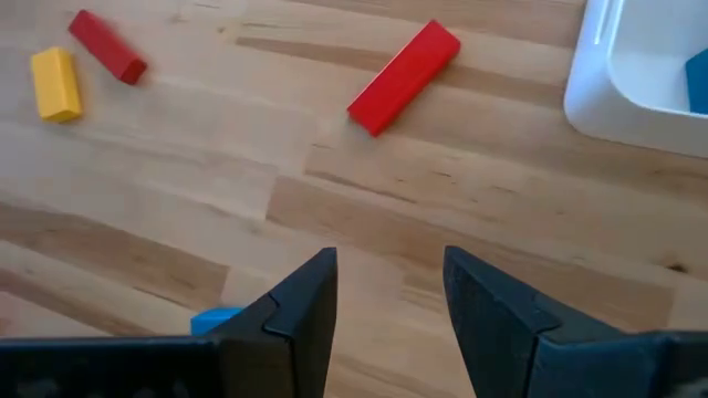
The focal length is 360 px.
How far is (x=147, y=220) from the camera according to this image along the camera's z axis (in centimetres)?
30.7

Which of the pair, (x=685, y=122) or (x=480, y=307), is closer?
(x=480, y=307)

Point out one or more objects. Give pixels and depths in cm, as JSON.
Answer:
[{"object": "white bin", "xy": [636, 82], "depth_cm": 24.4}, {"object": "long red bar", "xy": [404, 75], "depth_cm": 26.0}]

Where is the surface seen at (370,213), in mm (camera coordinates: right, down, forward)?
(7, 10, 273)

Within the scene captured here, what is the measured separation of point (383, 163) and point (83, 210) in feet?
0.90

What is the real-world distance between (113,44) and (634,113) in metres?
0.39

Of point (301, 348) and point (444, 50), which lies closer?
point (301, 348)

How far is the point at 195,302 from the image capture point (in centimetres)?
29.4

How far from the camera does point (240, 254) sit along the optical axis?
11.41 inches

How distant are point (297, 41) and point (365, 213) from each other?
0.15m

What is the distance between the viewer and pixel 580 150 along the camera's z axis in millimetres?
250

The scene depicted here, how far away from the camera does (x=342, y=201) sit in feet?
0.91

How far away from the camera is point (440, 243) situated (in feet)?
0.86

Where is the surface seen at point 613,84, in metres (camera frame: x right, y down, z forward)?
(0.122, -0.056, 0.171)

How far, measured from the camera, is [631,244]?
241mm

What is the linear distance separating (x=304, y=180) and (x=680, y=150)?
0.26m

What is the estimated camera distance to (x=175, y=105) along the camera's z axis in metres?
0.31

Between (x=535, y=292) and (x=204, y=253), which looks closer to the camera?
(x=535, y=292)
